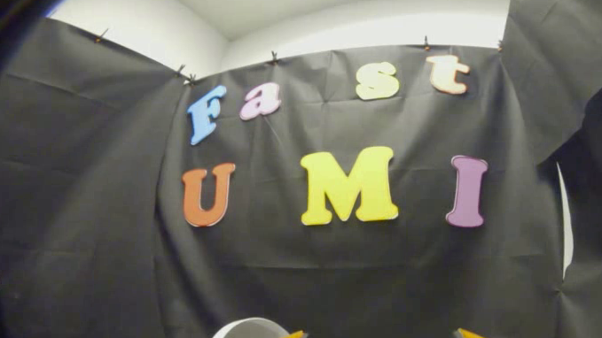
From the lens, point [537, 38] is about 611 mm away.
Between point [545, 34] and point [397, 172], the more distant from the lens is point [397, 172].
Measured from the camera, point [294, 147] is 1251 mm away.
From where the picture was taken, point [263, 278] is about 1137 mm away.
